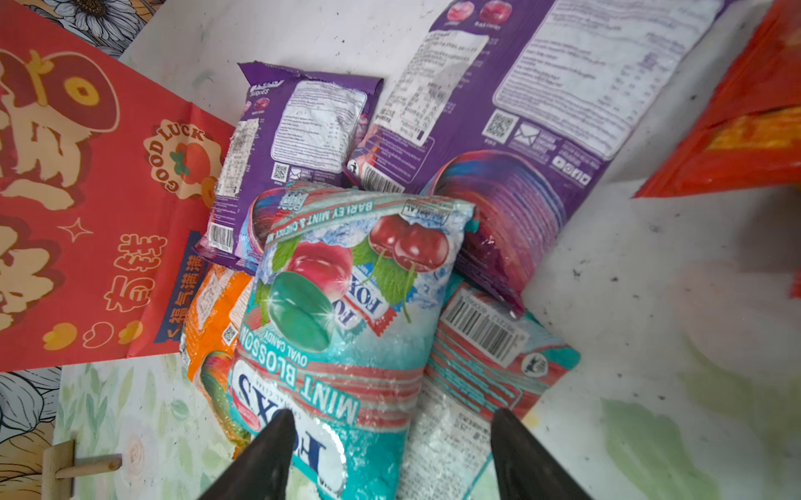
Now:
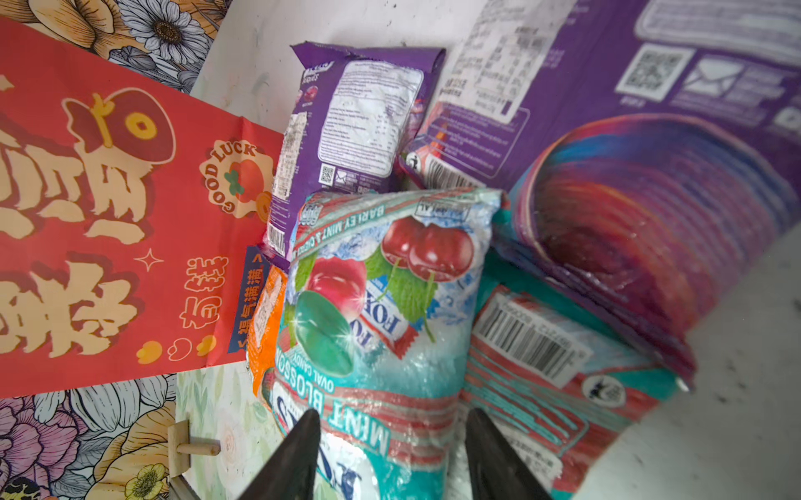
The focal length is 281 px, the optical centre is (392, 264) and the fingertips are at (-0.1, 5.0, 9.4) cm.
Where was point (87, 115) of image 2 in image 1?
[21, 70]
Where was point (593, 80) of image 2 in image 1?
[470, 125]
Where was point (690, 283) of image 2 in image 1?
[518, 255]
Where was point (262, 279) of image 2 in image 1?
[202, 268]
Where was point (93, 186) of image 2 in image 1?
[18, 143]
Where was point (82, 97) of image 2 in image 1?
[17, 51]
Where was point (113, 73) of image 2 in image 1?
[54, 34]
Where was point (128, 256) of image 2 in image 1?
[51, 223]
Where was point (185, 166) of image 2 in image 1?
[127, 139]
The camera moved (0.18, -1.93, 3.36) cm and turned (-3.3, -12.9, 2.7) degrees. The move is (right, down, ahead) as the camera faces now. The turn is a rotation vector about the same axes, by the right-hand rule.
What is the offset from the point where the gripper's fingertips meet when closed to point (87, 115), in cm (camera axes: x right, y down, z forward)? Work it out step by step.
Same point in image 1: (21, 70)
Lens distortion: small
With the camera's turn undone = (21, 70) rotated by (3.3, 12.9, -2.7) degrees = (141, 105)
Disparity in x = 141 − 87 = 54 px
Pixels from centre = 141 − 392 = -251 px
Depth = (focal length × move right − pixels from centre × move ahead) / disparity = (281 × 0.18 − (-251) × 3.36) / 54 = (50.58 − (-843.36)) / 54 = 893.94 / 54 = 16.6 cm
Right of the camera ≈ -18.0 cm
Down from the camera ≈ -8.3 cm
From the fingertips = (right, down, depth) − fingertips = (-18.0, -8.3, 16.6) − (-0.1, 5.0, 9.4) = (-17.9, -13.3, 7.2) cm
Would closing now pinch that exact spot? no
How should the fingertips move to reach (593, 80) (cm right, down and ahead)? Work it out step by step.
Same point in image 1: (470, 125)
Lens distortion: small
With the camera's turn undone = (470, 125) rotated by (3.3, 12.9, -2.7) degrees = (540, 84)
Disparity in x = 540 − 593 = -53 px
Pixels from centre = 540 − 392 = 148 px
Depth = (focal length × move right − pixels from centre × move ahead) / disparity = (281 × 0.18 − 148 × 3.36) / (-53) = (50.58 − 497.28) / (-53) = -446.7 / (-53) = 8.4 cm
Right of the camera ≈ 6.0 cm
Down from the camera ≈ -5.2 cm
From the fingertips = (right, down, depth) − fingertips = (6.0, -5.2, 8.4) − (-0.1, 5.0, 9.4) = (6.1, -10.2, -1.0) cm
Would closing now pinch that exact spot? no
